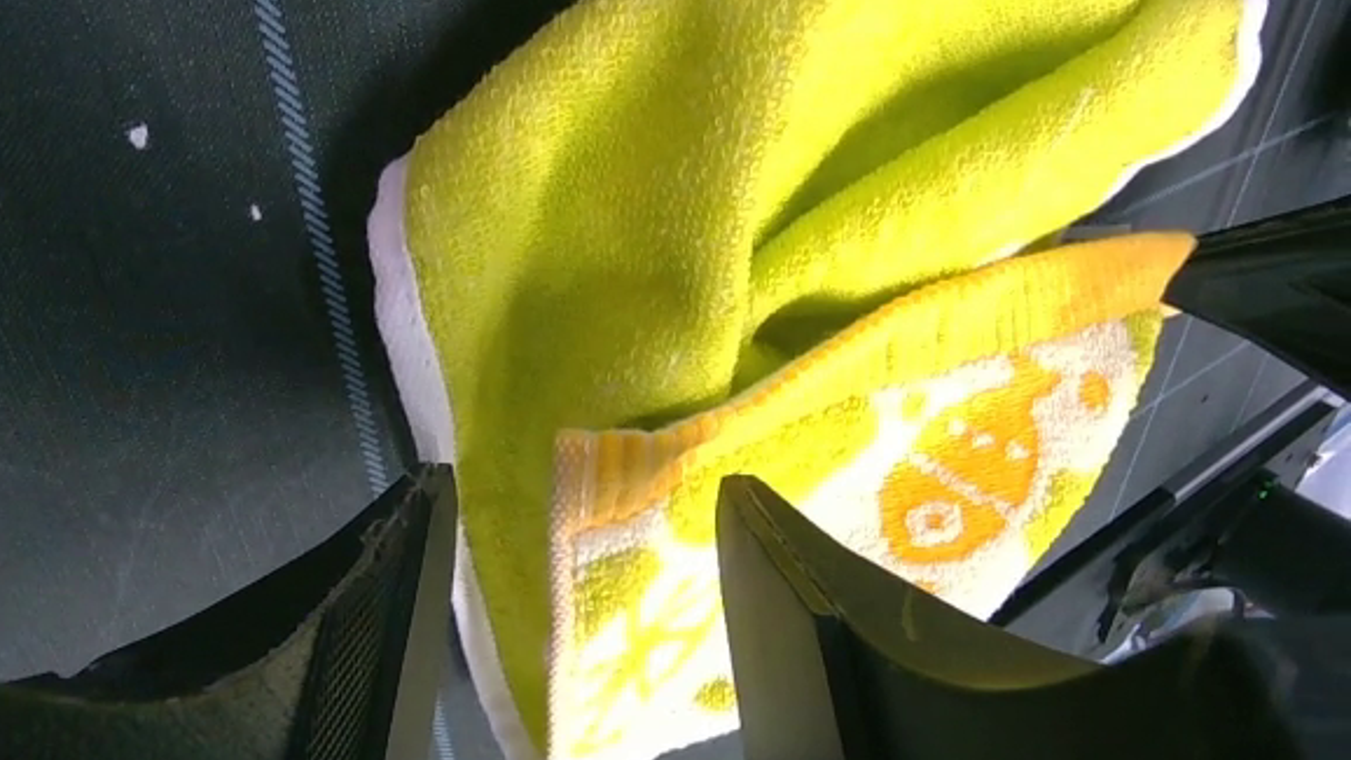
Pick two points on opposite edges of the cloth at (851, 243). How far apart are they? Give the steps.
Physical span ≈ 16.7 cm
Edge pixels: (418, 439), (1257, 60)
Span in the image = √((1257 - 418)² + (439 - 60)²) = 921 px
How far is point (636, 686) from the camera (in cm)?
17.7
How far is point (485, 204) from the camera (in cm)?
12.9
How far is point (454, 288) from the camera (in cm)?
13.5
